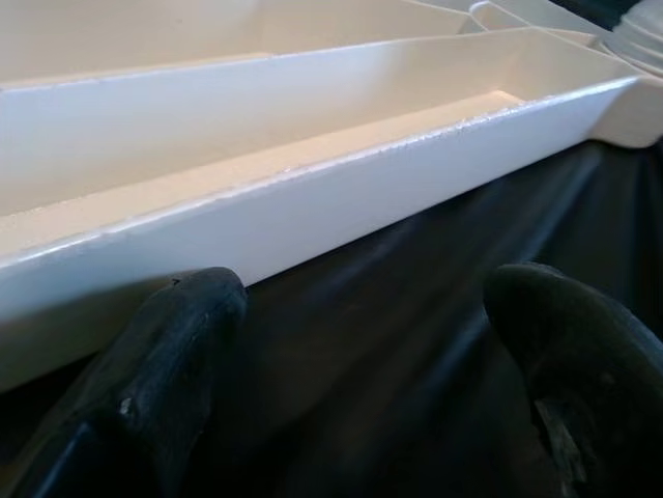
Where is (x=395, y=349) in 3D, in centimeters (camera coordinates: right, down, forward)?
(1.9, 3.2, 12.4)

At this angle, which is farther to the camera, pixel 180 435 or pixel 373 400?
pixel 373 400

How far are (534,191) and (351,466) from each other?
0.578 feet

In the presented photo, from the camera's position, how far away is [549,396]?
74 millimetres

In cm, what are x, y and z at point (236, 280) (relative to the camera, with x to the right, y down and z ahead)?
(-1.9, 0.8, 8.4)

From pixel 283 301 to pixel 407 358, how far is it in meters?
0.041

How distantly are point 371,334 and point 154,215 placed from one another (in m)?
0.074

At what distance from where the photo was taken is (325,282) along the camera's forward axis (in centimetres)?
13.7

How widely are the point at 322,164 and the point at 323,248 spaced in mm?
38

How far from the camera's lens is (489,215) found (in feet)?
0.627

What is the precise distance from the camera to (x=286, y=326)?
0.121m

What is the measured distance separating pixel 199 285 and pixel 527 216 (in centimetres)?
17.0

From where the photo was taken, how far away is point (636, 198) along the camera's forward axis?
0.236m

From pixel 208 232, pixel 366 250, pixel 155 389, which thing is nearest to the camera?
pixel 155 389

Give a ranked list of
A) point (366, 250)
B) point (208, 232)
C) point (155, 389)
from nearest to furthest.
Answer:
point (155, 389) < point (208, 232) < point (366, 250)

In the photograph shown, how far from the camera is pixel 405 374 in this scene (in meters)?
0.118

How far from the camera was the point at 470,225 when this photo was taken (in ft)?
0.595

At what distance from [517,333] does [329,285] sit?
63 millimetres

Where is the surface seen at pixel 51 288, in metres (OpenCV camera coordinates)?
(-0.048, 0.008, 0.071)

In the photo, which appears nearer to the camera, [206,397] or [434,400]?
[206,397]

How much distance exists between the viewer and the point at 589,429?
6.4cm

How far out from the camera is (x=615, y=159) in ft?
0.894
